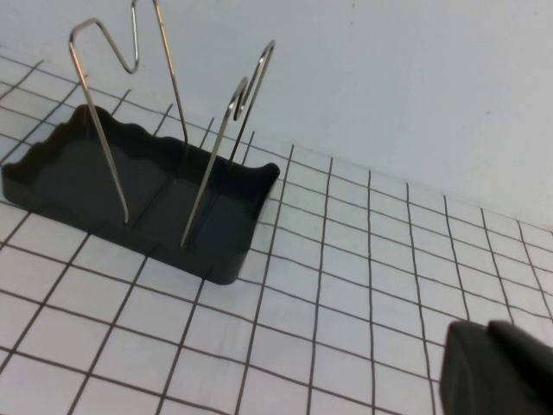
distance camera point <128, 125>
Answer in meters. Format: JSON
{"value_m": 0.514}

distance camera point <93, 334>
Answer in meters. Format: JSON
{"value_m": 0.351}

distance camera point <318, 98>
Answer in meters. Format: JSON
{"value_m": 0.581}

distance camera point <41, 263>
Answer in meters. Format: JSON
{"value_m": 0.381}

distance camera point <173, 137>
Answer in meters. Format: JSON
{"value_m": 0.516}

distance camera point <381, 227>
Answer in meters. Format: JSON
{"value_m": 0.551}

